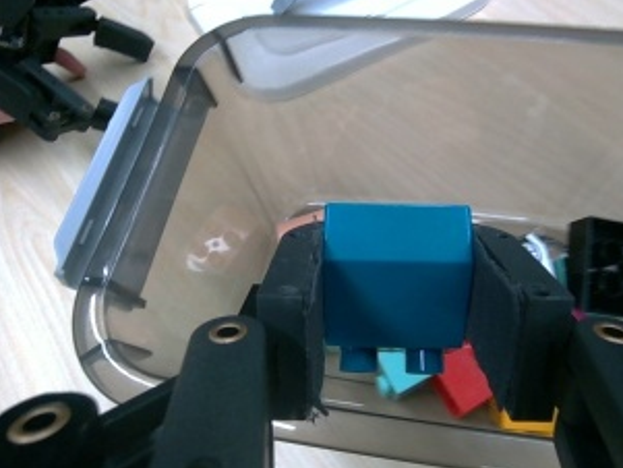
the blue block at (394, 278) z distance from camera	9.5 centimeters
distance between the point at (408, 251) and the point at (367, 90)	14.5 centimeters
